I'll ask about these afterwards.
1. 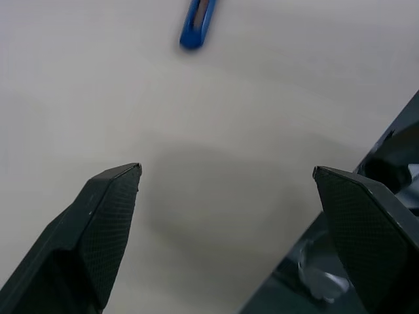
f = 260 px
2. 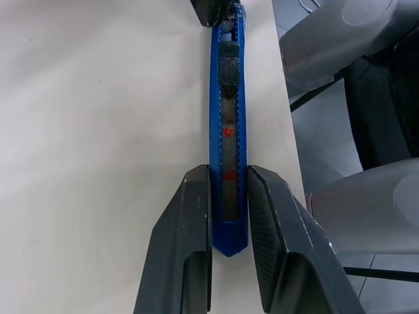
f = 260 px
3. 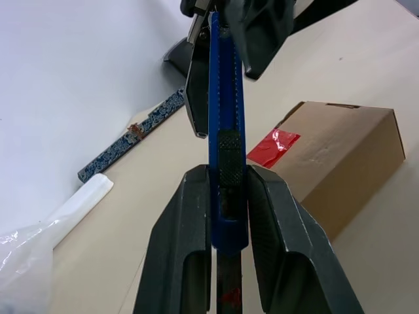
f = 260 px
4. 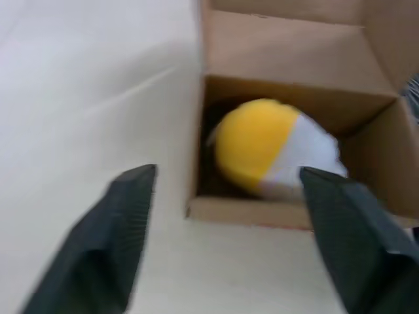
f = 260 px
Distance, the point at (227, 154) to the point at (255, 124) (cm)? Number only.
2.7
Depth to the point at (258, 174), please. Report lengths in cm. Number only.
16.6
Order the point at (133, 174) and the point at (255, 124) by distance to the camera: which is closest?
point at (133, 174)
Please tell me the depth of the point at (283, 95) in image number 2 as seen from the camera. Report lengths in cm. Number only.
12.4
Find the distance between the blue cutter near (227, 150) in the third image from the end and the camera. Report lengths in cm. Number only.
9.8
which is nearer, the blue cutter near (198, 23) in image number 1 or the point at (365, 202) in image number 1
point at (365, 202) in image number 1
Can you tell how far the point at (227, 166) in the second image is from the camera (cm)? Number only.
9.6
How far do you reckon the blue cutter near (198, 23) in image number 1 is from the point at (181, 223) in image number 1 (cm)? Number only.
11.8
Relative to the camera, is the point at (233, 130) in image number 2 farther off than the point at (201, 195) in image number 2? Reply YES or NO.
YES
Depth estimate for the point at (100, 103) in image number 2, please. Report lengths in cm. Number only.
11.1
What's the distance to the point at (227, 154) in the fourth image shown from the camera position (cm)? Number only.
17.3
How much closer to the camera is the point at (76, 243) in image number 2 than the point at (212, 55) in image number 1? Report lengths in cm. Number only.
5.0
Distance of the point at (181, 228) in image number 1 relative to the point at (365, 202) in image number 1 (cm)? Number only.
6.5
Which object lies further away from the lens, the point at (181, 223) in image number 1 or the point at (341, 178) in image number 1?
point at (181, 223) in image number 1
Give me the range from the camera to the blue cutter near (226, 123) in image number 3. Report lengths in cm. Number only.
10.3
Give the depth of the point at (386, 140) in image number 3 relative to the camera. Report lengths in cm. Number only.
18.4
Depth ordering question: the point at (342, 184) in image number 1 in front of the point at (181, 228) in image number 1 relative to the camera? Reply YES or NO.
YES
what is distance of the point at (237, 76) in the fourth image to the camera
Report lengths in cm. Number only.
18.4
